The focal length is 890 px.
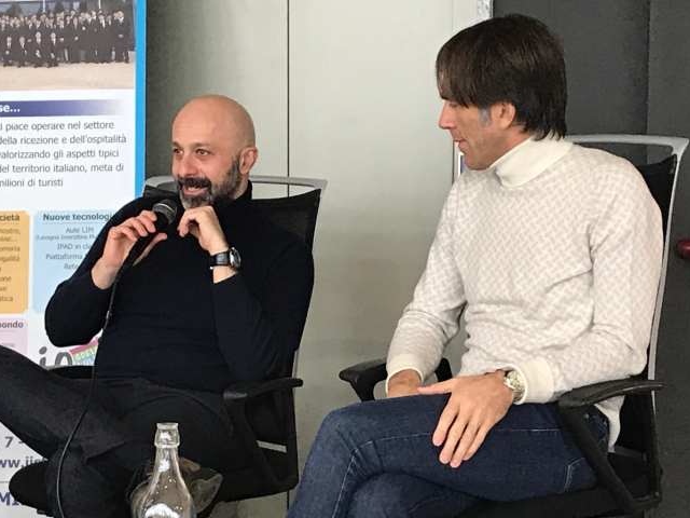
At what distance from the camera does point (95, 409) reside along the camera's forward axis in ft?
5.72

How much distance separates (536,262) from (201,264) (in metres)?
0.80

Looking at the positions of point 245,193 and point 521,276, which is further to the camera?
point 245,193

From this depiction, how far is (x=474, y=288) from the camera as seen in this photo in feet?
5.99

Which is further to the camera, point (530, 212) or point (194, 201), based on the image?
point (194, 201)

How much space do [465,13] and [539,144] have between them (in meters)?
1.16

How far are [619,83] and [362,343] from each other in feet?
3.69

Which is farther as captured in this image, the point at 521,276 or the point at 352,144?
the point at 352,144

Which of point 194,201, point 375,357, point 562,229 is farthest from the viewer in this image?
point 375,357

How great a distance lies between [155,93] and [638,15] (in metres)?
1.56

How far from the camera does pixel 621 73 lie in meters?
2.63

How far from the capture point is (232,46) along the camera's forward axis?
297cm

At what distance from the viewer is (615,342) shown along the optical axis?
1568 mm

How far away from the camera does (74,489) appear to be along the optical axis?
1.64m

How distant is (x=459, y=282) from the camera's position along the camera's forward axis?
193 centimetres

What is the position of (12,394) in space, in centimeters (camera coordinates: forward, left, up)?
(177, 66, -27)

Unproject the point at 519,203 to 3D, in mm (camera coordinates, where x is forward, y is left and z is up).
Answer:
(1782, -349, 111)

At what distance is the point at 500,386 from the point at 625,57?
1.51 m

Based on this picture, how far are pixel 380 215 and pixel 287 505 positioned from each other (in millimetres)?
990

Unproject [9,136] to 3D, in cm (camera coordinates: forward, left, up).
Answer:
(282, 107, 39)

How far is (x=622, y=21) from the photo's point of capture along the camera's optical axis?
2.63 metres

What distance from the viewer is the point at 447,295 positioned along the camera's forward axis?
1.93 metres

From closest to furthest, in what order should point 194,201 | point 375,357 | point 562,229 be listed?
point 562,229
point 194,201
point 375,357
